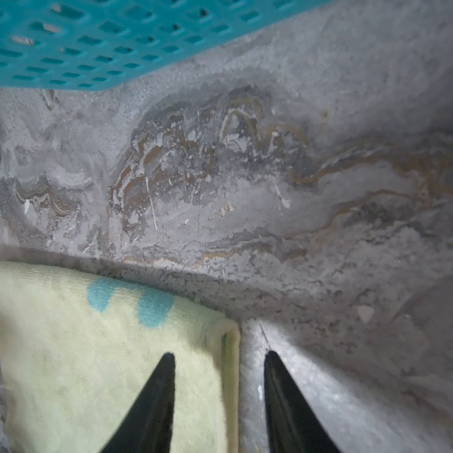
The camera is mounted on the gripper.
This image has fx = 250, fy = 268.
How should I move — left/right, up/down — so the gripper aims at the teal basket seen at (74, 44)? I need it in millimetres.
left by 44; up by 98
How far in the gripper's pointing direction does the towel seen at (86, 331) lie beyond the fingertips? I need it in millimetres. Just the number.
58
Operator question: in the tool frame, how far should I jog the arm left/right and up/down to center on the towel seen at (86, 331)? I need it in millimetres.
left by 86; down by 47
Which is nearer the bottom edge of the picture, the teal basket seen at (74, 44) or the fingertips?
the fingertips
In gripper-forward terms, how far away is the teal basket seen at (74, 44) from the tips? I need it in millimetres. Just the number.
33
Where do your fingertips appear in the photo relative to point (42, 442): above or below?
above
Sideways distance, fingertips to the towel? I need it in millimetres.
left by 86
